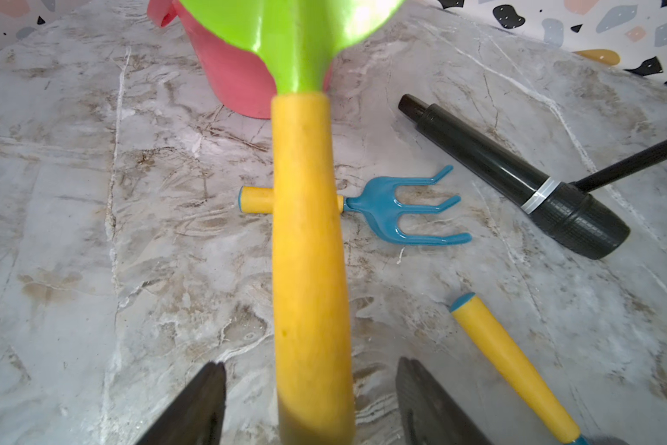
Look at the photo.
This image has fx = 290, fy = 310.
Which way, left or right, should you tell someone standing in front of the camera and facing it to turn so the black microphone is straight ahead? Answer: Left.
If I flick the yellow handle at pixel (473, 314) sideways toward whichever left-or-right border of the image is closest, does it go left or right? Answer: Right.
